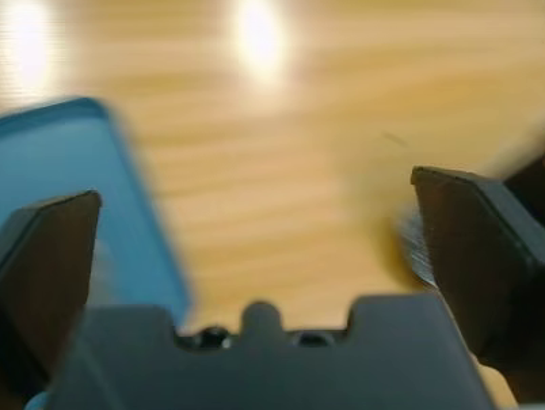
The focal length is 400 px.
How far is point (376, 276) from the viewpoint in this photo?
1.149 ft

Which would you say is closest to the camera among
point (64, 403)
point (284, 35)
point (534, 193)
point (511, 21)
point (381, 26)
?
point (64, 403)

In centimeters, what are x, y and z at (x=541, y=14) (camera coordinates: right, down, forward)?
(36.1, -25.5, 57.0)

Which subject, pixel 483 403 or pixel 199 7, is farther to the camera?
pixel 199 7

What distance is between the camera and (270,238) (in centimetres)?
34.5

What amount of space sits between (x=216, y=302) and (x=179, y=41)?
274mm

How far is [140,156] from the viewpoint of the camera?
353 millimetres

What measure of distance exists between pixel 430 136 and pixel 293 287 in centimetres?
22.7

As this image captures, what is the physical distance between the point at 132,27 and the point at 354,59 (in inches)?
9.52

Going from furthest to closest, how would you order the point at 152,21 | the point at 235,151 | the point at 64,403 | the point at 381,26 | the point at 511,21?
1. the point at 511,21
2. the point at 381,26
3. the point at 152,21
4. the point at 235,151
5. the point at 64,403

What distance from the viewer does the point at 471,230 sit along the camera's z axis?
9.2 centimetres

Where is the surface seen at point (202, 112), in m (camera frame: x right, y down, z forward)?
(-0.067, -0.089, 0.388)

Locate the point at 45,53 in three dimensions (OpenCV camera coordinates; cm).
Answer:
(-21.8, -14.5, 38.0)

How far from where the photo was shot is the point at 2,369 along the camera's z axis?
75 mm

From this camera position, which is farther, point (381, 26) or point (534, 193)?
point (381, 26)

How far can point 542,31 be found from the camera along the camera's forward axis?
1.813 feet

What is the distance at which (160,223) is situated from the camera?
0.324m

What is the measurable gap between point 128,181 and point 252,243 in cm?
11.9

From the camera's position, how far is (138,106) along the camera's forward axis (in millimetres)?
376

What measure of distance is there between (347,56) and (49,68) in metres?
0.309

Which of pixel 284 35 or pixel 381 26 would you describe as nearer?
pixel 284 35

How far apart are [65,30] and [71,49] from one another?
26 mm

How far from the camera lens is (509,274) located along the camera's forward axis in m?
0.079
